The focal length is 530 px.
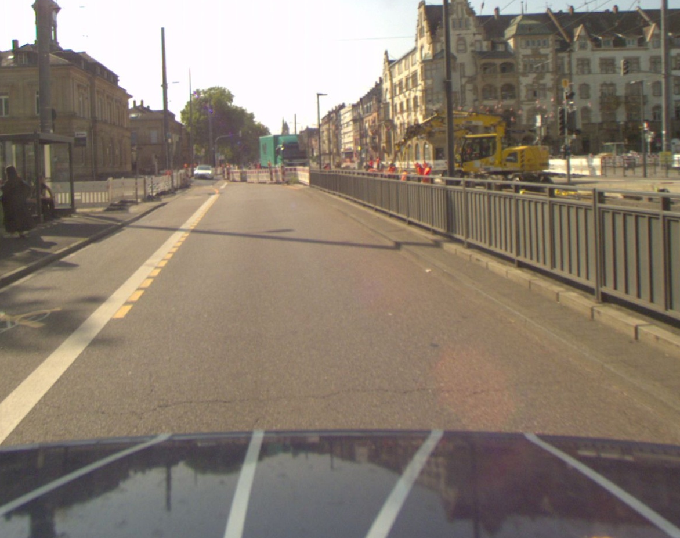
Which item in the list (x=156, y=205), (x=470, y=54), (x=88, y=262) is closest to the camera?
(x=88, y=262)

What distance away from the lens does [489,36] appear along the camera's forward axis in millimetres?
73356

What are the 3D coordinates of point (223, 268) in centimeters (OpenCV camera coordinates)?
(-193, -1, 850)

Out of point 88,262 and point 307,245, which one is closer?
point 88,262

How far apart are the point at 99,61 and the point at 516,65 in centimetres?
5510

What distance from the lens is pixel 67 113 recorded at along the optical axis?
40.5 meters

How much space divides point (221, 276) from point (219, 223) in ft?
22.8

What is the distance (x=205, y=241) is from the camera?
11.3m

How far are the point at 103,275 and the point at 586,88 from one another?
8311cm

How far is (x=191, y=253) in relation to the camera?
9967 mm

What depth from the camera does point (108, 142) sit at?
49.4m

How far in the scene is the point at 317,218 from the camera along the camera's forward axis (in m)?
14.6

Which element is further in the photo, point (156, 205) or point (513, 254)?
point (156, 205)

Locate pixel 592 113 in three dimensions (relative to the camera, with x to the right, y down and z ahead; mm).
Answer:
(34838, -22364, 77946)

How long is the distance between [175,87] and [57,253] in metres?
37.2

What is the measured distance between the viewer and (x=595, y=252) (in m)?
4.85

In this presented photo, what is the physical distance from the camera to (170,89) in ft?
139

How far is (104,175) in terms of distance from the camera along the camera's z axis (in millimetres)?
47745

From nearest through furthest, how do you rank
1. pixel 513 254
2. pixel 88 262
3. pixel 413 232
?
pixel 513 254 < pixel 88 262 < pixel 413 232

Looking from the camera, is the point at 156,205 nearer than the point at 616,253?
No

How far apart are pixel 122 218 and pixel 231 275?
10.2 metres

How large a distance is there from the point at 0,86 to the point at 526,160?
41.0m

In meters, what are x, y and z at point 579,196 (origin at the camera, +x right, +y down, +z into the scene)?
(8.82, -2.89, 21.38)
